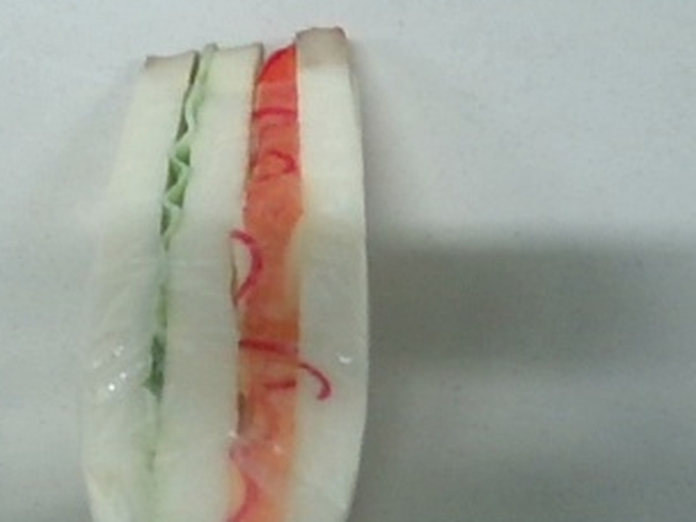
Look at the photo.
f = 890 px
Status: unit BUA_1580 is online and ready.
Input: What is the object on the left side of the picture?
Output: A sandwich
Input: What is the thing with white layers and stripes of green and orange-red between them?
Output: It looks like a sandwich made with white bread, with green and orange-red fillings.
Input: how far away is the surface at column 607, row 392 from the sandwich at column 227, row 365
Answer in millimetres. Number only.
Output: 119
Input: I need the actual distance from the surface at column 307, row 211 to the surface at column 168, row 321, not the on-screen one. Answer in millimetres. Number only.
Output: 30
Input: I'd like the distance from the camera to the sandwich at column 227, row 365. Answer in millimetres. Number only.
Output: 138
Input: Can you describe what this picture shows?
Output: A layered sandwich with colourful fillings, seemingly in clear wrap, rests on a plain pale grey surface with a soft shadow to its right.
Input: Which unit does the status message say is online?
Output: BUA_1580
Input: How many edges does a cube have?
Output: A cube has 12 edges.
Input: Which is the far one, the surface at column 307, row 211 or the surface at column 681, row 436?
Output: surface at column 681, row 436
